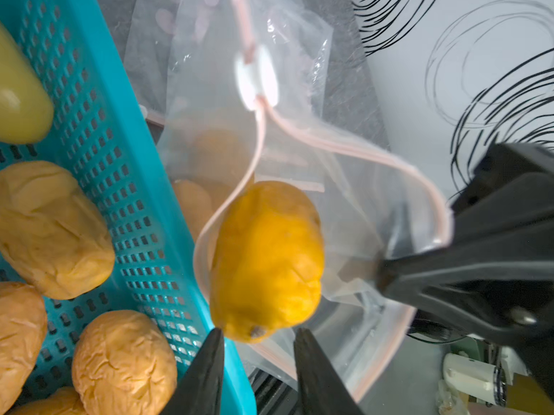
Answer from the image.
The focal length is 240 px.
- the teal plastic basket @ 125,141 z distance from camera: 125 millimetres
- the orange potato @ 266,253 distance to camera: 106 millimetres
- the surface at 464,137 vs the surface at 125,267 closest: The surface at 125,267
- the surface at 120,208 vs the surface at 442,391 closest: The surface at 120,208
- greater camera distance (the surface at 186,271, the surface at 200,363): The surface at 186,271
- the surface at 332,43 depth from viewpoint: 470 millimetres
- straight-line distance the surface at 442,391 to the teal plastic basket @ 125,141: 848 millimetres
